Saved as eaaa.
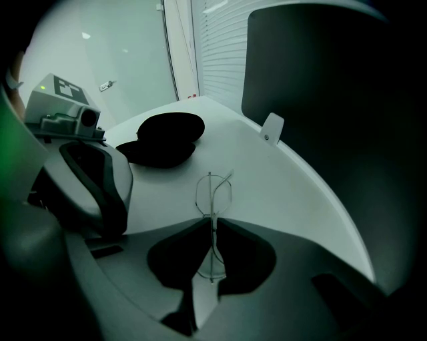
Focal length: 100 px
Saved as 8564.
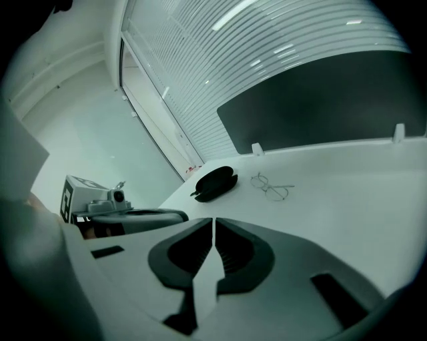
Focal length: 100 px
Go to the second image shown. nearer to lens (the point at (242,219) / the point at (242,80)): The point at (242,219).
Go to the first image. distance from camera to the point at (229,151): 18.3 centimeters.
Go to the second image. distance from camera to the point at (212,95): 37.7 centimeters.
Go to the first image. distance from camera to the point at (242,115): 26.5 centimeters.
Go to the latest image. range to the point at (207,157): 69.8 centimeters.
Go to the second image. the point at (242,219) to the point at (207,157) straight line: 54.4 centimeters.
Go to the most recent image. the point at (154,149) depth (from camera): 127.3 centimeters.
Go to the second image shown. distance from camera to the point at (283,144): 30.2 centimeters.
